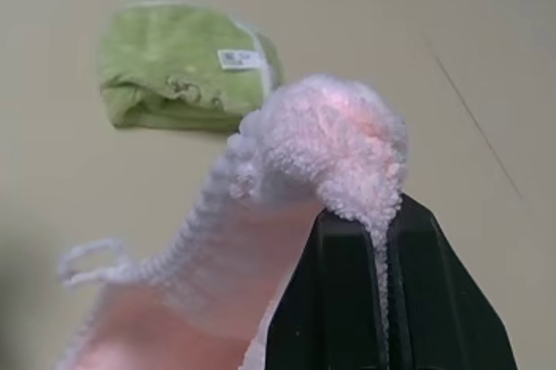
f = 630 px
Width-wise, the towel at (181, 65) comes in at 6 inches.
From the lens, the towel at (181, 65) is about 20 inches away.
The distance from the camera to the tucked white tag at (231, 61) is 21 inches.
